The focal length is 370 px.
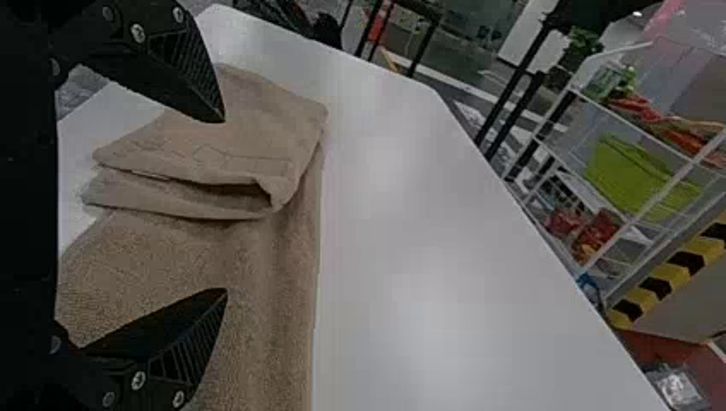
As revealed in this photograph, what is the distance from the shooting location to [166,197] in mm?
287

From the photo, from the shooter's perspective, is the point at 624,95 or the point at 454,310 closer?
the point at 454,310

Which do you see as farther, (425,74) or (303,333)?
(425,74)

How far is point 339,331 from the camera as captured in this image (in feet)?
0.92

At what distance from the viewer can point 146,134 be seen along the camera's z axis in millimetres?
357

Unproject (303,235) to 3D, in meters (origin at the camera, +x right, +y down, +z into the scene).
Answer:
(-0.054, 0.026, 0.311)

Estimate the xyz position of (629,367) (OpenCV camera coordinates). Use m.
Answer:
(0.274, 0.172, 0.388)

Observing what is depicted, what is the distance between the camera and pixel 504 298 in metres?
0.39

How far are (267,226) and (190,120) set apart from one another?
18.0 centimetres

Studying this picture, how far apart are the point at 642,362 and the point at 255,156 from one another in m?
2.31

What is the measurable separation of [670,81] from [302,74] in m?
2.23

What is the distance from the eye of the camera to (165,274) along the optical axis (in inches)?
9.39

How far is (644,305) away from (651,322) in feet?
0.63

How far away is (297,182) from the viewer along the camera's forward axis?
0.34m

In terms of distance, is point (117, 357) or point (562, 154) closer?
point (117, 357)

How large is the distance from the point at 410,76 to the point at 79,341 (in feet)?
7.06

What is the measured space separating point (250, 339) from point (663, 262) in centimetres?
222.4

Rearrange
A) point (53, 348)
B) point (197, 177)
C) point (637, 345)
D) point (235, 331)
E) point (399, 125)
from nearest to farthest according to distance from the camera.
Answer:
point (53, 348), point (235, 331), point (197, 177), point (399, 125), point (637, 345)

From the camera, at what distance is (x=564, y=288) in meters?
0.46

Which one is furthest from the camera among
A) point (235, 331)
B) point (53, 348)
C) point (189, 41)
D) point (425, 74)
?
point (425, 74)

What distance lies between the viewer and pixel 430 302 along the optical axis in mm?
345

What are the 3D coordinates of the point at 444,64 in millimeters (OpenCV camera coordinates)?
(1344, -2481, 6583)

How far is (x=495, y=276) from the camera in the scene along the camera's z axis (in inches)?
16.62
